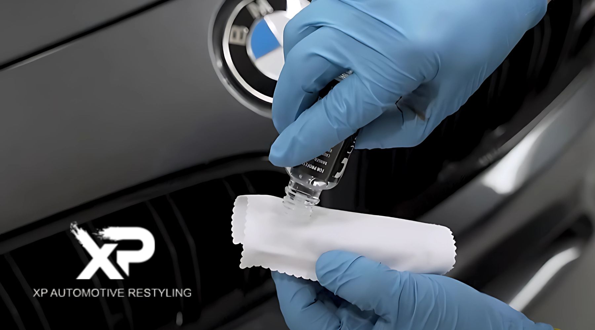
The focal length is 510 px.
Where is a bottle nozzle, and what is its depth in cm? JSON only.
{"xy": [300, 197], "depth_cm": 23.3}
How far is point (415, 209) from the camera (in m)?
0.269
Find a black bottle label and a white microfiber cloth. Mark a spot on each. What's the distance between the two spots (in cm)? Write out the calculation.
Black bottle label: pixel (333, 156), depth ≈ 23.1 cm
White microfiber cloth: pixel (335, 234), depth ≈ 23.4 cm
Gap in the image plane ≈ 3.5 cm
Depth gap = 23.4 − 23.1 = 0.3 cm
Total distance = √(gap in the image plane² + depth gap²) = √(3.5² + 0.3²) = 3.5 cm
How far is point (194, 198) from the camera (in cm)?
23.7
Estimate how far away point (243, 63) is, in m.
0.246
